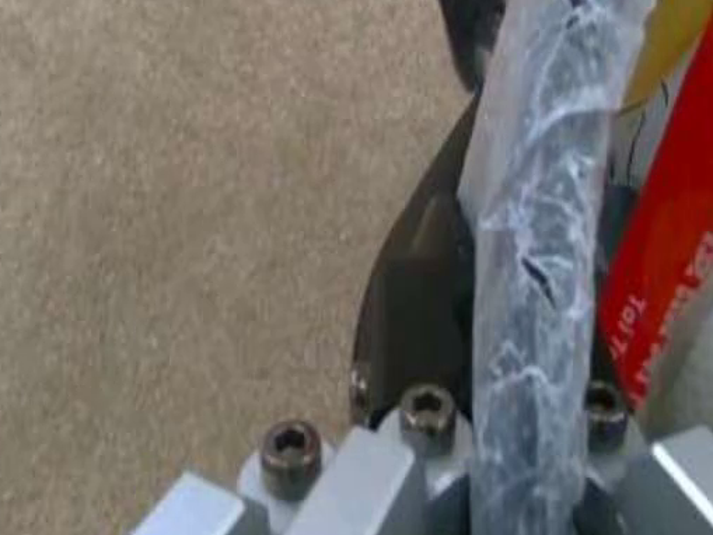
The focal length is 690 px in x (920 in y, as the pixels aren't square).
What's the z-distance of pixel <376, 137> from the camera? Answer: 44.8 centimeters
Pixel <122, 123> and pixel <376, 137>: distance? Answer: 15.8 centimeters
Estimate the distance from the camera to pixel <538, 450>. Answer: 9.3 centimeters
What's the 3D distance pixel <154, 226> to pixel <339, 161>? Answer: 11.7 centimeters
